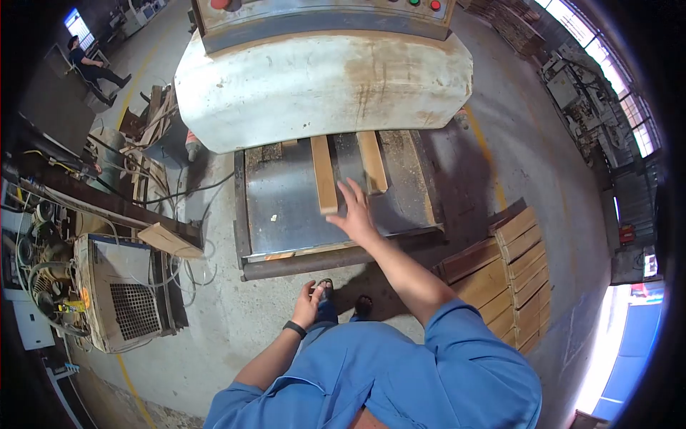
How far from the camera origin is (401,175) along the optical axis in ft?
2.375

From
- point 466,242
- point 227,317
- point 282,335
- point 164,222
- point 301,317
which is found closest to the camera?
point 282,335

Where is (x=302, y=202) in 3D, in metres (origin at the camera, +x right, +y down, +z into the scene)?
(-0.106, -0.075, 0.688)

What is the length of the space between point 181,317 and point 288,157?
1567 mm

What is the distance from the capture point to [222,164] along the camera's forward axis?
60.07 inches

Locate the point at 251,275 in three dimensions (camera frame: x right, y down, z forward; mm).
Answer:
(-268, 155, 648)

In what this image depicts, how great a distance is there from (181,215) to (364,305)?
1606 millimetres

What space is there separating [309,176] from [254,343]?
130.5 centimetres

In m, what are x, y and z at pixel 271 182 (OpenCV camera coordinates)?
(-0.211, -0.142, 0.686)

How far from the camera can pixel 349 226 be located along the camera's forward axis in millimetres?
515

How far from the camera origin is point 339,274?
1454mm

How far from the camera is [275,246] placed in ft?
2.157

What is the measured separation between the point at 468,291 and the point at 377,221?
37.42 inches

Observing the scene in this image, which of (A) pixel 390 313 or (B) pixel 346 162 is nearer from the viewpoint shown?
(B) pixel 346 162

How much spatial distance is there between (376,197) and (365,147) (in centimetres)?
16.8

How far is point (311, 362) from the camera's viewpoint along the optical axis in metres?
0.294

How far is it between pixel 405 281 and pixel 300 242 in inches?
13.82

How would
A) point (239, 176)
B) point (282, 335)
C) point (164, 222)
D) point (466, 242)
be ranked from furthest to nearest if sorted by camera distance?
1. point (466, 242)
2. point (164, 222)
3. point (239, 176)
4. point (282, 335)

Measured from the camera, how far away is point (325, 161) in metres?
0.641

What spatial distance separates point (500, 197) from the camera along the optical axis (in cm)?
170.7

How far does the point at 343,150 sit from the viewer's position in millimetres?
720

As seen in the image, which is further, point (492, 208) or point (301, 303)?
point (492, 208)

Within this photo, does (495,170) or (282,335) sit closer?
(282,335)
